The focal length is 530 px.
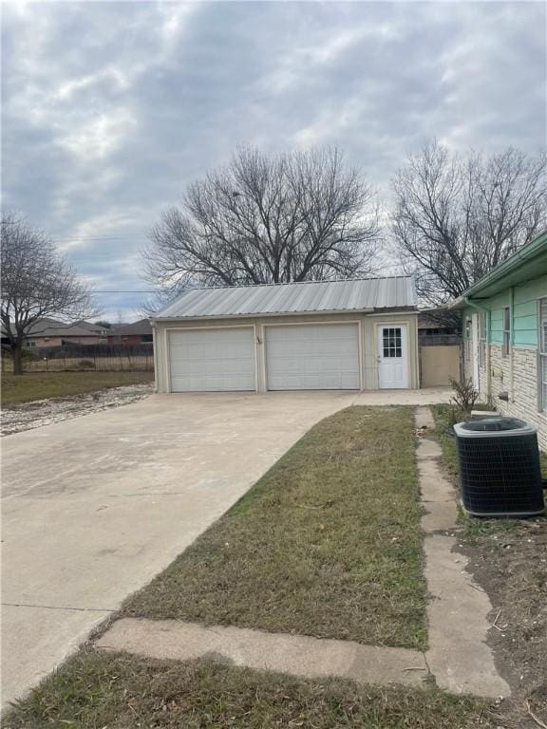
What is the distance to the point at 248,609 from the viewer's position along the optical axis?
315 centimetres

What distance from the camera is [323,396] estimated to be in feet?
49.3

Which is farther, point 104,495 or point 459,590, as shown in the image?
point 104,495

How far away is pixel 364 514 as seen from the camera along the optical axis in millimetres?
4723

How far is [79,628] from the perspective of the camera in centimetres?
311

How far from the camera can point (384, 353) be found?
16.0 m

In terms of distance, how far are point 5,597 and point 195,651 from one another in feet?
5.27

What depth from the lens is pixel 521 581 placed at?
3340mm

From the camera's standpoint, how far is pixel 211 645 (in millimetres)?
2826

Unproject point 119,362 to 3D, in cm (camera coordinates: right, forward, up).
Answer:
(-891, 3075, 14)

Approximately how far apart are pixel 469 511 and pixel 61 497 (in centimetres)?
426

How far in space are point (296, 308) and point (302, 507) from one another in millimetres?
12146

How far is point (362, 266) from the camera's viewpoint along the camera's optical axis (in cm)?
2912

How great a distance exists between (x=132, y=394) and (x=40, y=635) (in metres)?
15.3

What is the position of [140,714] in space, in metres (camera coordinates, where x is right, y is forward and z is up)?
(-0.58, 2.33, -1.53)

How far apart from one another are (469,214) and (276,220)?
398 inches

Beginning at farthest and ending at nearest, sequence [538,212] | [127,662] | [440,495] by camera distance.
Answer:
1. [538,212]
2. [440,495]
3. [127,662]

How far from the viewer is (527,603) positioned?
3074 mm

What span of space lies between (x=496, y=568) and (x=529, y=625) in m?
0.75

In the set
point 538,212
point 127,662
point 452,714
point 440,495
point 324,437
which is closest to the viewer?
point 452,714

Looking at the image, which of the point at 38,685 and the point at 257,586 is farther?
the point at 257,586

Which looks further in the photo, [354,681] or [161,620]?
[161,620]

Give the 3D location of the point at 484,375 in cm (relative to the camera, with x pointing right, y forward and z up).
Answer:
(478, 1204, -25)
